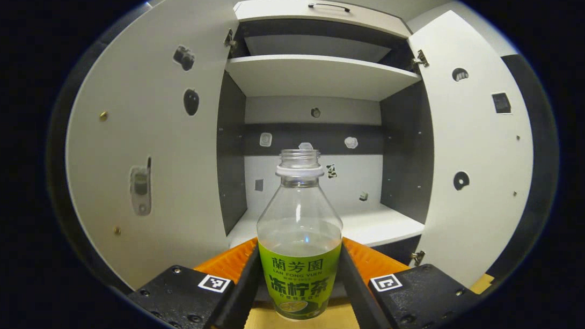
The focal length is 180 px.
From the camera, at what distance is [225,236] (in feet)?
0.95

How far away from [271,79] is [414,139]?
0.42m

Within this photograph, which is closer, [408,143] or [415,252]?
[415,252]

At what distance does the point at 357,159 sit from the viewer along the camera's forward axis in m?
0.55

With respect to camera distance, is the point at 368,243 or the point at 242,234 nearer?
the point at 368,243

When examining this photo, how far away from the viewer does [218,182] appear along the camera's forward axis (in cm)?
31.8

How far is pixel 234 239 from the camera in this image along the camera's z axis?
1.089ft

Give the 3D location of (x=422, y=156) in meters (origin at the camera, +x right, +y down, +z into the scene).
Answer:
(0.321, -0.021, 0.338)

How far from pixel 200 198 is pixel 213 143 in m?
0.11

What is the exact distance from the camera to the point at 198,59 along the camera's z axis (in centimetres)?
17.2

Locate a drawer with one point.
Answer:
[323,13]

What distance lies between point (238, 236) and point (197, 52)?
40.6 cm

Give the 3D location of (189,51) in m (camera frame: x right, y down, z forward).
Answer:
(-0.135, -0.162, 0.142)

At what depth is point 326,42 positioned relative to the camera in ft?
1.29

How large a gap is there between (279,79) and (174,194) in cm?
39.1

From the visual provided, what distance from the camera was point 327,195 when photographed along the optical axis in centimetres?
55.0

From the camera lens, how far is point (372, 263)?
8.7cm
